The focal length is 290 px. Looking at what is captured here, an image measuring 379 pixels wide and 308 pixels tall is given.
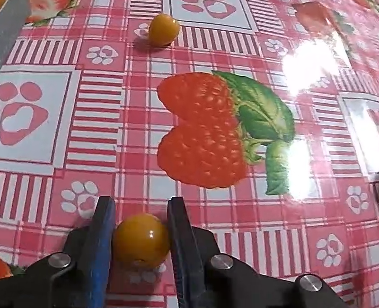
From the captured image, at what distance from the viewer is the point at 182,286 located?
0.08 meters

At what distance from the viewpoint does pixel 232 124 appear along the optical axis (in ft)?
0.54

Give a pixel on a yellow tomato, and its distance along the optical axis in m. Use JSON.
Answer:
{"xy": [141, 242], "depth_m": 0.106}

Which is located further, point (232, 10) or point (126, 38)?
point (232, 10)

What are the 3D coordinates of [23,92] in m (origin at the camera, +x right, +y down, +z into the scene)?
(-0.097, -0.036, 0.148)

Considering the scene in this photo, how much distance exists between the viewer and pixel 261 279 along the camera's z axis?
0.261 ft

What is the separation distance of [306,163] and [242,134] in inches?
1.68

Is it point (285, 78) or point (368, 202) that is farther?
point (285, 78)

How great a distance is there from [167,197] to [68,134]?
0.06 m

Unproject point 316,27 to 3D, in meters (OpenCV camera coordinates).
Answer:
(0.125, -0.115, 0.242)

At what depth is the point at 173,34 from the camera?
17.9 cm

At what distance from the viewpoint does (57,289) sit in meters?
0.07

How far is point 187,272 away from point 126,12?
0.624 ft

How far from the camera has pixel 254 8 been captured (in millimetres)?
235

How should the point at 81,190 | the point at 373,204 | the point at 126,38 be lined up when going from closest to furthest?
1. the point at 81,190
2. the point at 373,204
3. the point at 126,38

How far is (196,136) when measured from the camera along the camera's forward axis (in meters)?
0.16

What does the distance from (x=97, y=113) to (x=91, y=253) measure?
0.296ft

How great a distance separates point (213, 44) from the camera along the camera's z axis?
0.647ft
